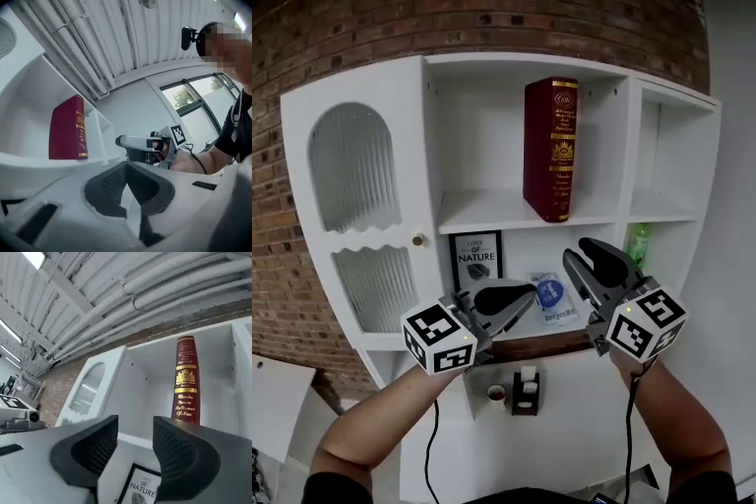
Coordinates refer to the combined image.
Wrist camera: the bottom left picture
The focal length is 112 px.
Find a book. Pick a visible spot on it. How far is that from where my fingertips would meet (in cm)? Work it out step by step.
Where the fingertips would meet: at (129, 416), depth ≈ 10.7 cm
Book: at (186, 378), depth ≈ 23.3 cm
Forward = object depth − fingertip depth = 23.3 − 10.7 = 12.6 cm
Right of the fingertips ≈ 11.7 cm
Down from the fingertips ≈ -2.1 cm
Straight-line distance = √(forward² + right² + down²) = √(12.6² + 11.7² + (-2.1)²) = 17.3 cm
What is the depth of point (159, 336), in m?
0.941
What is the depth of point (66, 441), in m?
0.049
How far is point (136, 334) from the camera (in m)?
1.197
